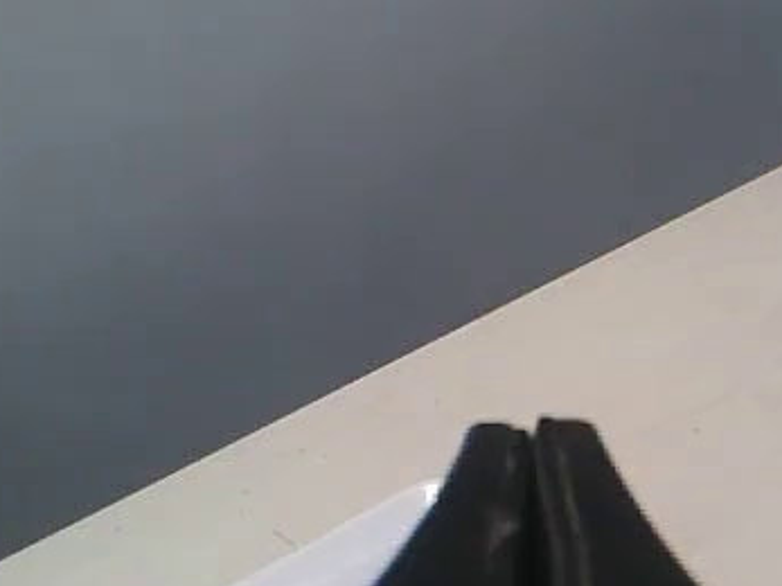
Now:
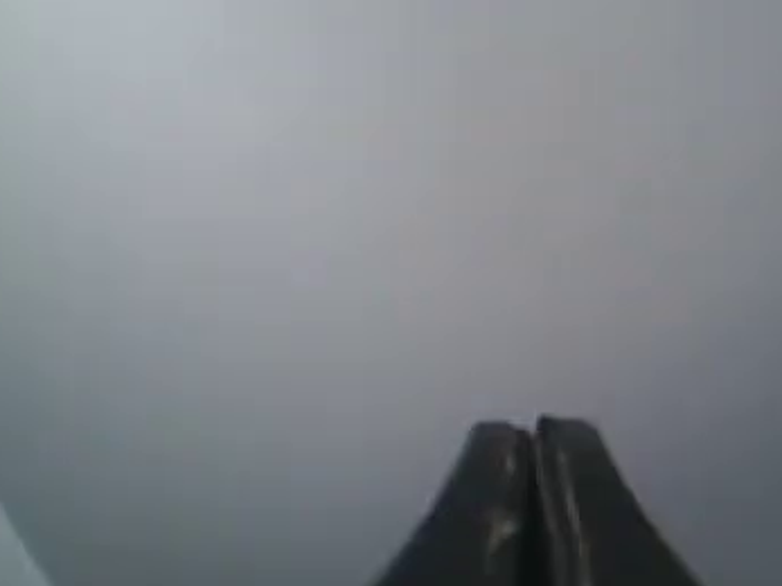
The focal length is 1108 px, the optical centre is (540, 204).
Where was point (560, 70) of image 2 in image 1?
out of view
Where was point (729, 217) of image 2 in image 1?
out of view
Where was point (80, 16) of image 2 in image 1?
out of view
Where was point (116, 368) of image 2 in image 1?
out of view
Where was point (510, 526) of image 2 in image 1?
on the gripper
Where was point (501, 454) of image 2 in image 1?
on the gripper
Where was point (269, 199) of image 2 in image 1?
out of view
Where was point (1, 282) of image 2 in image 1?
out of view
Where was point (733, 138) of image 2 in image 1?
out of view
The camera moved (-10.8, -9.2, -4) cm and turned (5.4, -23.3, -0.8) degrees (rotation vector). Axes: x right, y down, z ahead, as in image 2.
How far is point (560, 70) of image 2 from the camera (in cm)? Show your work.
Match in image 1: out of view, so can't triangulate
Estimated depth ≈ 93.1 cm
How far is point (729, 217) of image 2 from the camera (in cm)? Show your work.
Match in image 1: out of view, so can't triangulate
Estimated depth ≈ 94.1 cm
